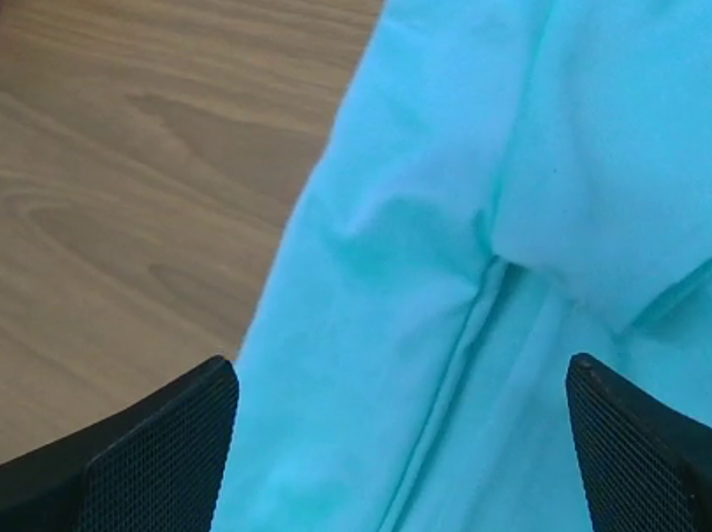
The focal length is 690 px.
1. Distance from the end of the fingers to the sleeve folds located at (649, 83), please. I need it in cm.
15.3
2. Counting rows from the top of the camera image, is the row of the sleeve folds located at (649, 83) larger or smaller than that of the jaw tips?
smaller
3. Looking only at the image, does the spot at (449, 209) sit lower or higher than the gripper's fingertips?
higher
